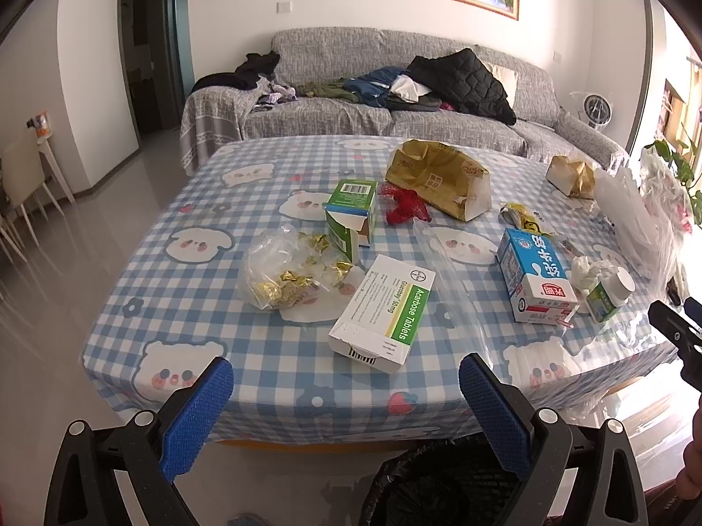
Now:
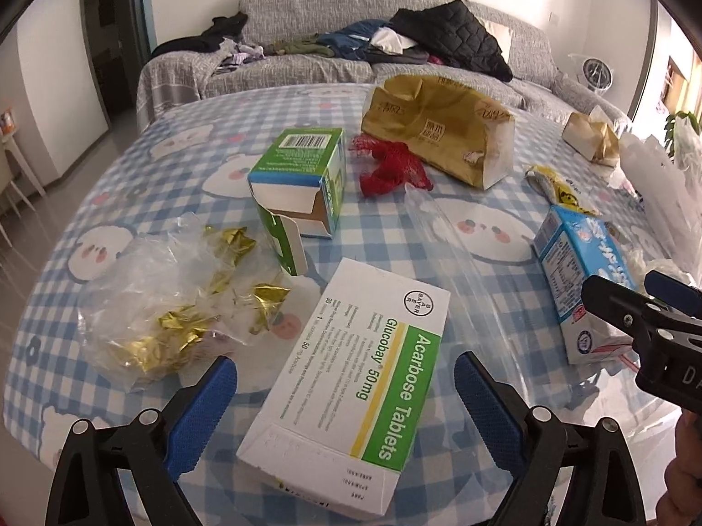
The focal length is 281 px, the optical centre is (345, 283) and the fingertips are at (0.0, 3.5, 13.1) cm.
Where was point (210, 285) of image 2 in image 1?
[305, 263]
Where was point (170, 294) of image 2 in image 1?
[284, 264]
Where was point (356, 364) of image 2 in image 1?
[387, 298]
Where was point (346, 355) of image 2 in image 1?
[382, 295]
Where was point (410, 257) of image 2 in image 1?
[414, 259]
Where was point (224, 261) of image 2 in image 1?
[315, 250]
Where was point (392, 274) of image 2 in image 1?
[404, 263]
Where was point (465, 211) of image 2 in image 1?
[451, 235]
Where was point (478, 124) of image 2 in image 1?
[463, 177]
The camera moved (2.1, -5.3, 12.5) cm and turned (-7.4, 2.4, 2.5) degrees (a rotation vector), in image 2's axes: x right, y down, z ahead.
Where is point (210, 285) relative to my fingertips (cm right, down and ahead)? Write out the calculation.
In image 1: (305, 263)
Lens distortion: too large to triangulate
Depth ≈ 13.1 cm
Right of the camera ≈ -6.8 cm
Down from the camera ≈ 0.1 cm
From the fingertips = (right, down, depth) - fingertips = (-6.8, 0.1, 13.1) - (0.0, 3.5, 13.1) = (-6.8, -3.4, 0.0) cm
Between the fingers? no
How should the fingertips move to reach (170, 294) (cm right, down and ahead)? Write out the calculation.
In image 1: (284, 264)
Lens distortion: too large to triangulate
Depth ≈ 12.0 cm
Right of the camera ≈ -8.6 cm
Down from the camera ≈ 0.6 cm
From the fingertips = (right, down, depth) - fingertips = (-8.6, 0.6, 12.0) - (0.0, 3.5, 13.1) = (-8.6, -2.9, -1.1) cm
Between the fingers? no
